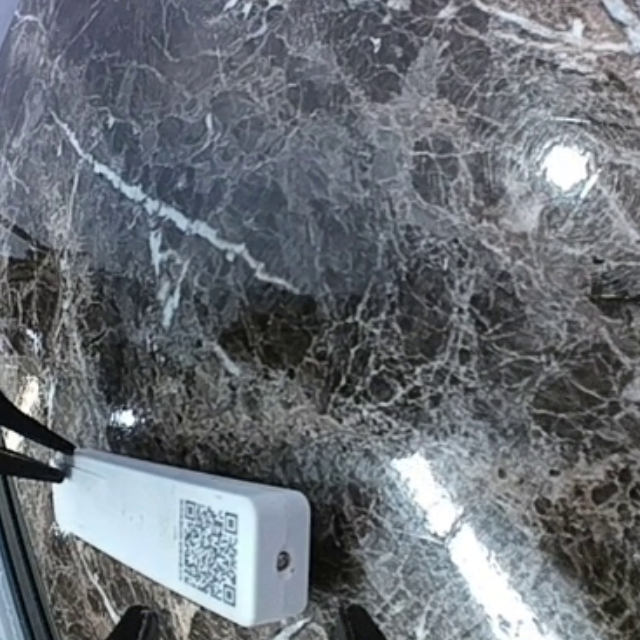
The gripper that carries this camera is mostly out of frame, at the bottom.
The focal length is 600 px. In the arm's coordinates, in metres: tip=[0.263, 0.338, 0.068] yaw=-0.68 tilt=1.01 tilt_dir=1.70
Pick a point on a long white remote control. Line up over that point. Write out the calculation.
Long white remote control: pixel (220, 541)
Spot straight below the gripper: (430, 572)
Gap right in the picture ≈ -0.047 m
Gap up in the picture ≈ 0.006 m
Picture right, in the arm's axes = (cos(yaw), sin(yaw)) = (cos(-0.68), sin(-0.68)) = (0.778, -0.629)
Picture up, in the arm's axes = (-sin(yaw), cos(yaw)) = (0.629, 0.778)
Move = gap right × picture right + gap up × picture up = -0.047 × (0.778, -0.629) + 0.006 × (0.629, 0.778) = (-0.033, 0.034) m
New position = tip + move = (0.263, 0.338) + (-0.033, 0.034) = (0.230, 0.372) m
Distance to move = √((-0.033)² + 0.034²) = 0.047 m
Lined up to begin with (within 0.02 m)? 0.047 ≥ 0.02, so no
